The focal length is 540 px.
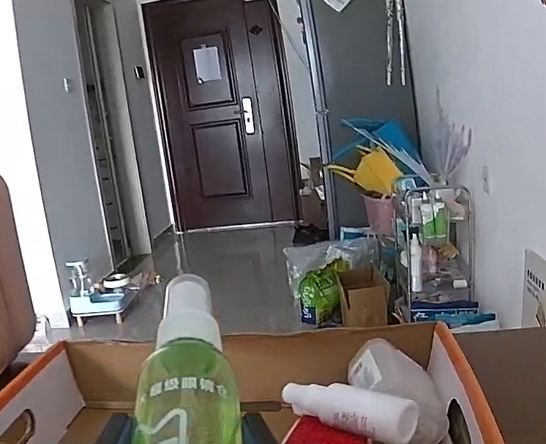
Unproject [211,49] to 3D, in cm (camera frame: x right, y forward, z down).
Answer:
(-50.0, 460.8, -152.0)

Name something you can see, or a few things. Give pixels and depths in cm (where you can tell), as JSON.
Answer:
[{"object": "small white bottle", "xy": [353, 410], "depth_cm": 31.2}, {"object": "clear bottle", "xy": [394, 374]}, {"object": "green spray bottle", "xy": [189, 428], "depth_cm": 11.8}]

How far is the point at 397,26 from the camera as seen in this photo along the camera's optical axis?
110.62 inches

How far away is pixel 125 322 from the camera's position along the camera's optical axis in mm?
2852

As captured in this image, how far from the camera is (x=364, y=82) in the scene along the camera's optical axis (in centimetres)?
291.5

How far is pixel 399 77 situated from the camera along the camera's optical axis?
2882 mm

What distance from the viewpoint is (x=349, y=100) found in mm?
2943

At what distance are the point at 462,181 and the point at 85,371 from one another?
1886mm

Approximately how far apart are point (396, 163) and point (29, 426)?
7.507 ft

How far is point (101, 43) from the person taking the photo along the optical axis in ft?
12.87

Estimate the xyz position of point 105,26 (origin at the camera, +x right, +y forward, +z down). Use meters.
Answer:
(-1.240, 3.911, -1.555)

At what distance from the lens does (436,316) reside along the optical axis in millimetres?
1822

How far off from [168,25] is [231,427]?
4.89 m

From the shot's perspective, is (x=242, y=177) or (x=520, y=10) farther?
(x=242, y=177)

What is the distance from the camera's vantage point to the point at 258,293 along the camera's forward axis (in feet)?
10.25

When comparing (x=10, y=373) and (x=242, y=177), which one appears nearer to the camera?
(x=10, y=373)

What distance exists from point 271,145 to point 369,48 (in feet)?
6.50

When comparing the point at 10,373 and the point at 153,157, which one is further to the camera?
the point at 153,157
